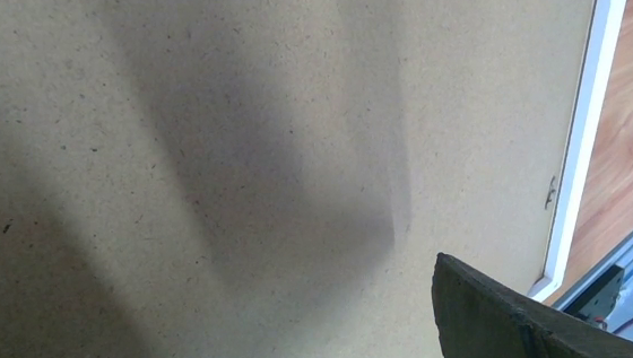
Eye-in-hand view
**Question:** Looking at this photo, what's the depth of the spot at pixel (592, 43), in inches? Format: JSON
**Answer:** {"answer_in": 11.1}

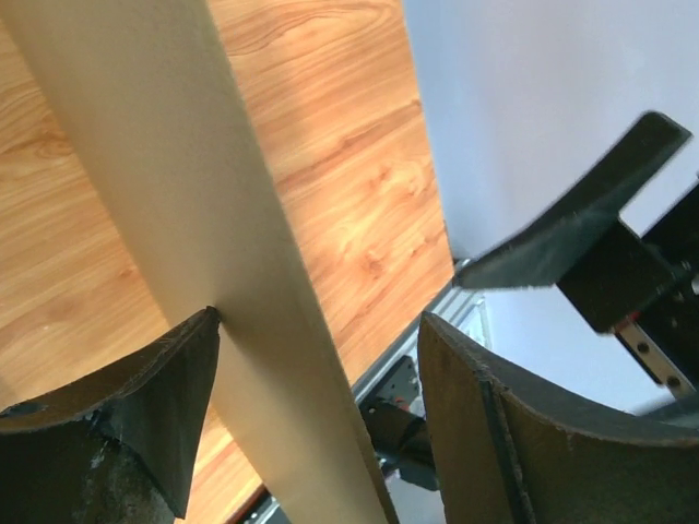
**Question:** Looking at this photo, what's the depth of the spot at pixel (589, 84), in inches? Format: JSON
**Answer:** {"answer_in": 20.9}

